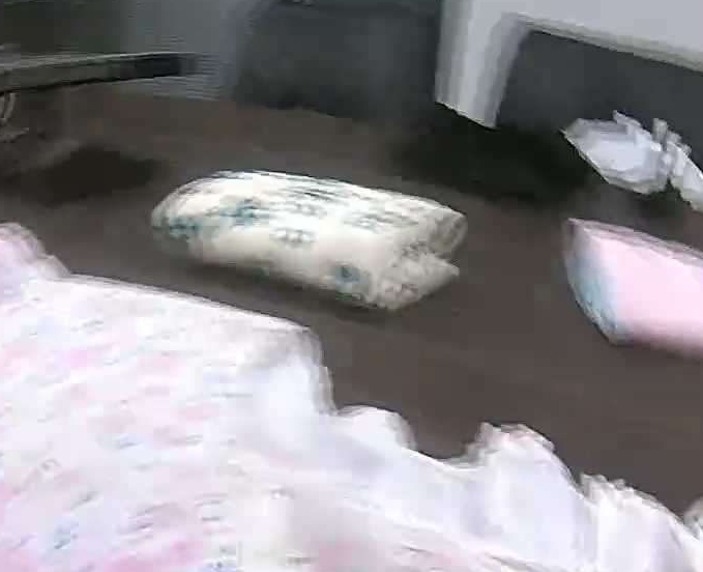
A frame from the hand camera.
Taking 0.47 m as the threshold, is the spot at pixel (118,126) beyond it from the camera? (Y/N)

Y

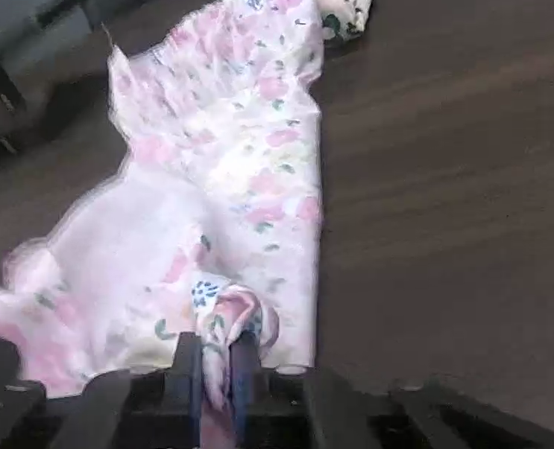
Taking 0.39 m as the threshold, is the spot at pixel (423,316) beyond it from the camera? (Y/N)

N

